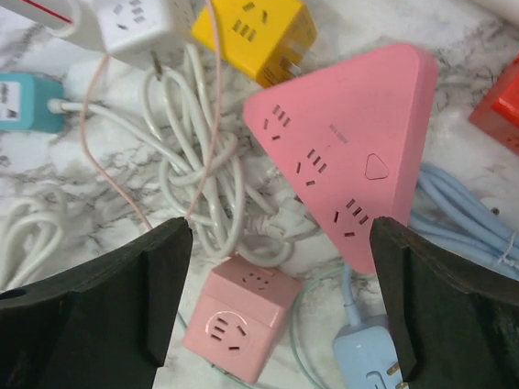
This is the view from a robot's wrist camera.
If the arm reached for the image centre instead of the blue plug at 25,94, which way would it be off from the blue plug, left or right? right
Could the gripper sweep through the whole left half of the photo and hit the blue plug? yes
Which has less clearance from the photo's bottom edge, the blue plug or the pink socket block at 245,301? the pink socket block
